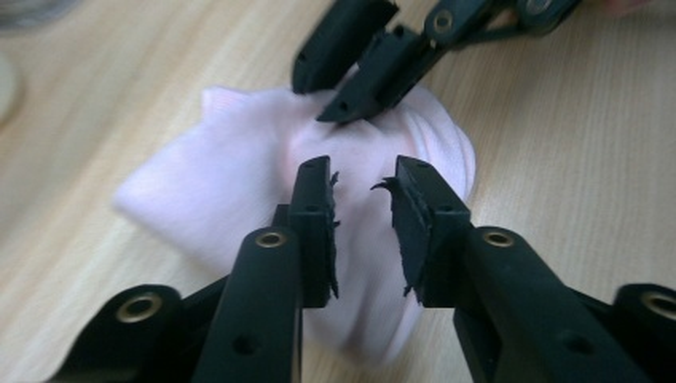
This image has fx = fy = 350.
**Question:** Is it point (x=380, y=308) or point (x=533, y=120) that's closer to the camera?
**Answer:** point (x=380, y=308)

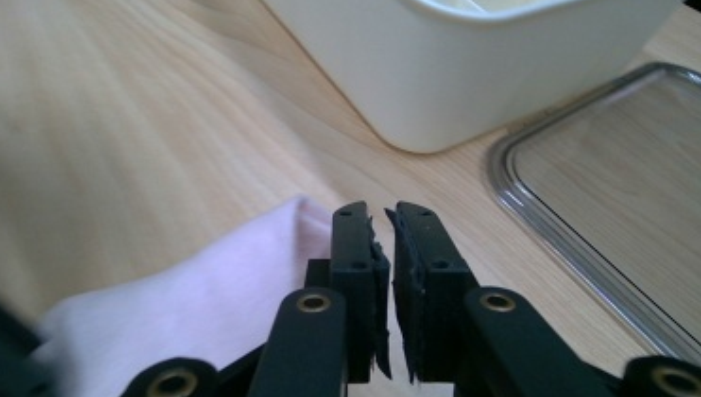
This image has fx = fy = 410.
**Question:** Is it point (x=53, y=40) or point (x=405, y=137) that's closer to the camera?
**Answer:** point (x=405, y=137)

